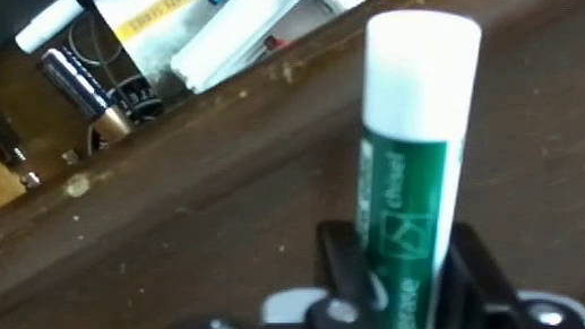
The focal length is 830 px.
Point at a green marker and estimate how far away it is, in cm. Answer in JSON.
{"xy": [423, 44], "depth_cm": 13.0}
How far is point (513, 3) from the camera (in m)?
0.196
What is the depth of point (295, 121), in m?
0.210
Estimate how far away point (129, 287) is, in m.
0.257
